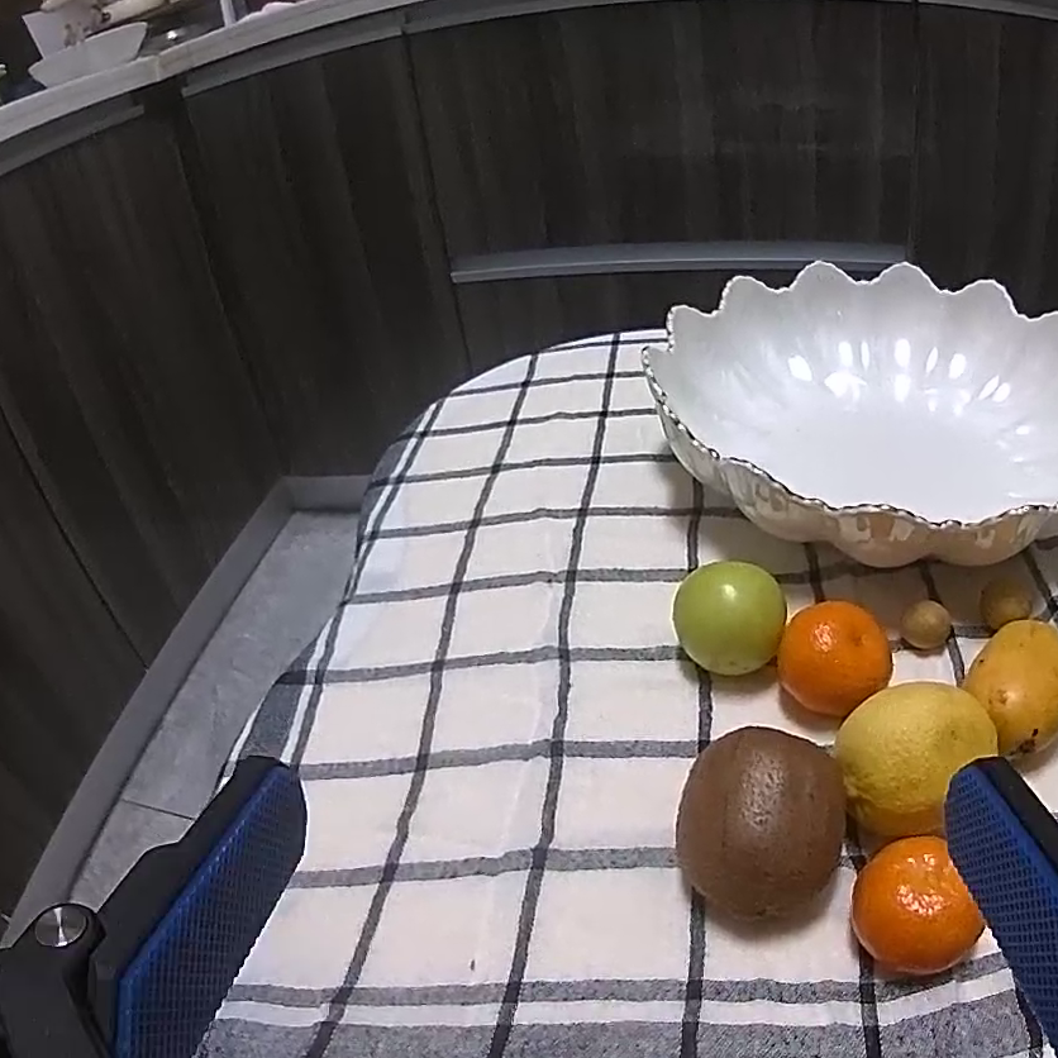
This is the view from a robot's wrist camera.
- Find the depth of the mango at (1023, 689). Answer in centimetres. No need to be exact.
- Its depth is about 27 centimetres.
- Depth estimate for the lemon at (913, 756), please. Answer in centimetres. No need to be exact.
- Approximately 24 centimetres.
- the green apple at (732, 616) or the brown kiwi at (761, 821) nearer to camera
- The brown kiwi is closer.
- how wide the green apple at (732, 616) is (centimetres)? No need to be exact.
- Probably around 5 centimetres.
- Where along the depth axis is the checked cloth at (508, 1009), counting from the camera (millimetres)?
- It's 225 millimetres away.
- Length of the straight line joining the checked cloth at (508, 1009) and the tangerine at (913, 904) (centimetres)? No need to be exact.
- Somewhere around 14 centimetres.
